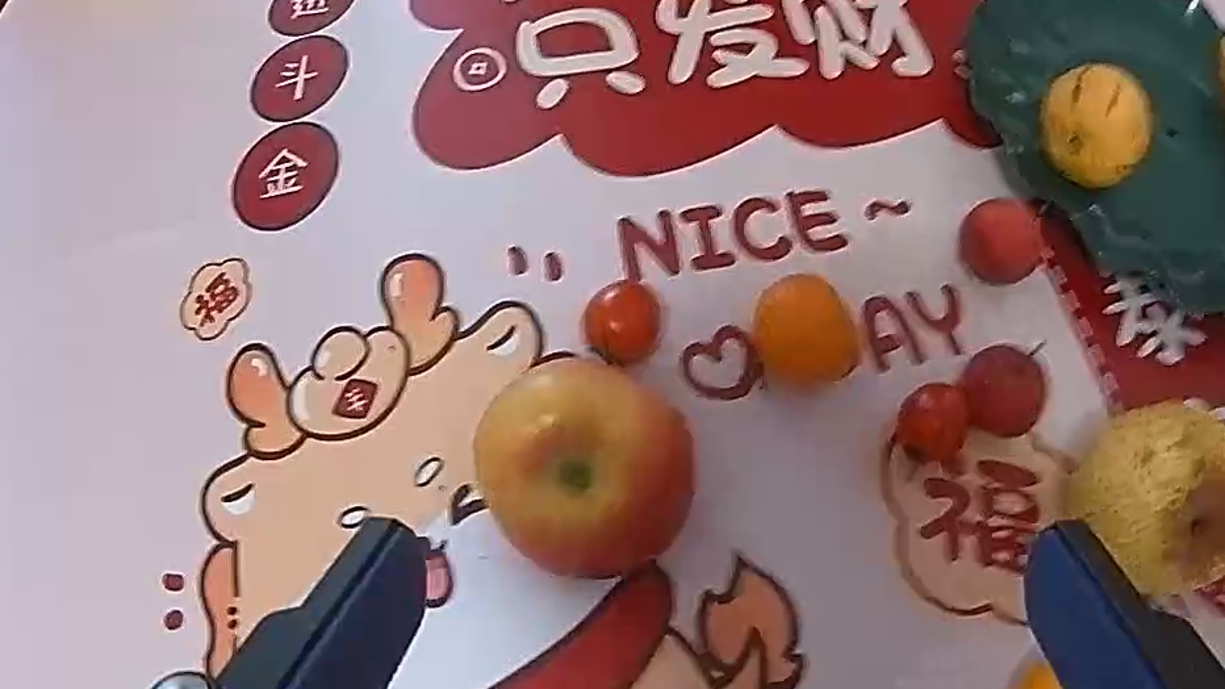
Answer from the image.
<question>Which edge of the photo, right or left, is the green plate at x=998, y=38 farther from?</question>
<answer>Left</answer>
<question>Would a block dropped immediately to the image-left of the red-yellow apple crowd the space between the red-yellow apple and the round orange at x=803, y=330?</question>
<answer>No</answer>
<question>Which horizontal direction in the camera image points from the small tomato at x=619, y=317 toward the round orange at x=803, y=330: left or right?</question>
<answer>Right</answer>
<question>As the camera sees it, on which side, right or left, is the red-yellow apple free to be touched without a sideways swipe also catching the yellow-orange citrus?</question>
<answer>Left</answer>
<question>Sliding the yellow-orange citrus straight sideways out of the frame, which way is the shorter trip, left or right?</question>
<answer>Right</answer>
